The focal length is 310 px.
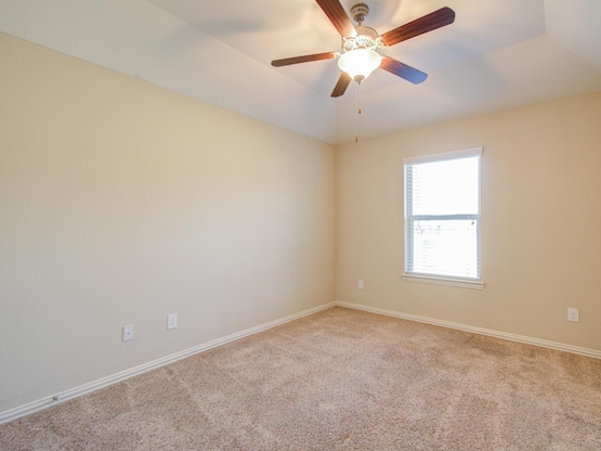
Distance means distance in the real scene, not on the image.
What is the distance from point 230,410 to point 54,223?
1641mm

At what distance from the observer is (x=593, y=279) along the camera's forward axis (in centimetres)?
250

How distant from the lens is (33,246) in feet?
6.64

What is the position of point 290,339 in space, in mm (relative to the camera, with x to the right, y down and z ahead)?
(-88, 1135, 3077)

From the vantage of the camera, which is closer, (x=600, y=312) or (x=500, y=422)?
(x=500, y=422)

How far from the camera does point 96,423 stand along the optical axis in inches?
72.7

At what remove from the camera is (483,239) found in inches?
122

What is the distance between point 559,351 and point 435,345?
3.43 feet

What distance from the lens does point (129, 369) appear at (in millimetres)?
2408

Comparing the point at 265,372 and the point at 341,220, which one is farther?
the point at 341,220

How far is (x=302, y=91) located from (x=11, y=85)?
2238 millimetres

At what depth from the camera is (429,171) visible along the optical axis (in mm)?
3513

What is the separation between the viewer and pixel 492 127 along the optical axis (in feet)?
9.96

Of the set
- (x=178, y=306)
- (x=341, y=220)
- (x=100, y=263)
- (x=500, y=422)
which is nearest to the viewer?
(x=500, y=422)

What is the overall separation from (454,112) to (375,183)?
122 cm

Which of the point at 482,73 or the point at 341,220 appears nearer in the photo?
the point at 482,73

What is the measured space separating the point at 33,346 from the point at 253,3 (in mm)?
2586

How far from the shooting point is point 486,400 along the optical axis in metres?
1.92

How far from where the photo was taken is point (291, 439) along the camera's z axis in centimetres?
164

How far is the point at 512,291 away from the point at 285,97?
118 inches

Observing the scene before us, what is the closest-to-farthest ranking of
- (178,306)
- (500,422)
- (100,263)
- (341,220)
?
(500,422) < (100,263) < (178,306) < (341,220)

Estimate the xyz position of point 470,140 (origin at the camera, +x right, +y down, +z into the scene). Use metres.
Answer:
(1.81, -0.90, 3.17)

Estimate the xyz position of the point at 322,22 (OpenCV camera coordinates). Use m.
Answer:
(0.16, -1.43, 2.17)
